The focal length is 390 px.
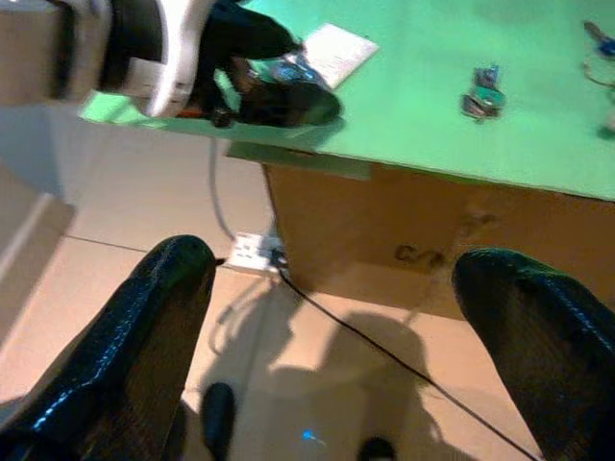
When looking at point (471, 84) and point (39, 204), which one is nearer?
point (471, 84)

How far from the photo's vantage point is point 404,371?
2.349 ft

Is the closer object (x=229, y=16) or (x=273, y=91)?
(x=229, y=16)

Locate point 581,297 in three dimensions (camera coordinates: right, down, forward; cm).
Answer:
(4.9, 1.2, 6.8)

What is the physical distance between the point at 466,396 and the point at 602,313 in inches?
28.57

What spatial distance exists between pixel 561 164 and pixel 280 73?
19.3 centimetres

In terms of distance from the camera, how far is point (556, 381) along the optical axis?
0.223 feet

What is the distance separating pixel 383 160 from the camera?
252mm

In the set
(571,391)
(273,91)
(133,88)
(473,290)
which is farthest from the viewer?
(273,91)

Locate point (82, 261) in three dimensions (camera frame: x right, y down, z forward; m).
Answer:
(-0.507, 0.070, 0.870)

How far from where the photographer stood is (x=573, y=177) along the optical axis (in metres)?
0.24

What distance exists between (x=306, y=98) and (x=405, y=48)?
0.390 feet

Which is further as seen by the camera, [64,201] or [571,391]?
[64,201]

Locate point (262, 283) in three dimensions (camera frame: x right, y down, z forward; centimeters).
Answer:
(-9.2, 11.2, 81.2)

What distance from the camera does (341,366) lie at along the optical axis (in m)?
0.73

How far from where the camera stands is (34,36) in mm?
145

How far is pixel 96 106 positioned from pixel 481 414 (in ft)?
2.41

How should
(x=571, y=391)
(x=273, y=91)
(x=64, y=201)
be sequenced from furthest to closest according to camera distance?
1. (x=64, y=201)
2. (x=273, y=91)
3. (x=571, y=391)

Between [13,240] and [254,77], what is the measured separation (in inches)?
33.36

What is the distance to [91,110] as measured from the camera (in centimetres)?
29.1

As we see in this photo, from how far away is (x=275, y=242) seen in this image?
32.42 inches

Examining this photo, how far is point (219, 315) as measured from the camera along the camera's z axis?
0.79 metres

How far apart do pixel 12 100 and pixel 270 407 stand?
671mm
